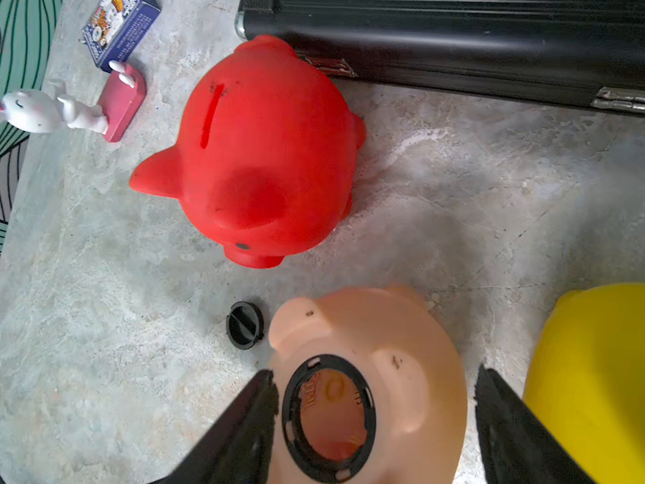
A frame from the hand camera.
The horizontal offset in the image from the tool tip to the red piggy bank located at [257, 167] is 5.5 cm to the left.
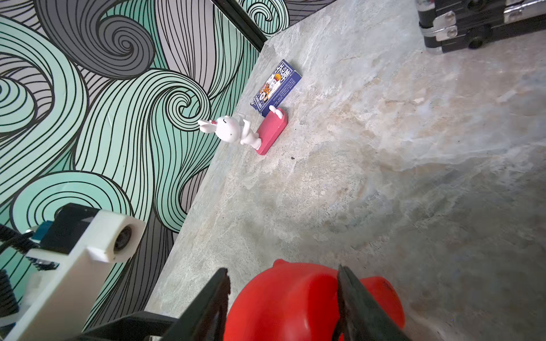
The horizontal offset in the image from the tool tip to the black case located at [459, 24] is 13.9 cm to the right.
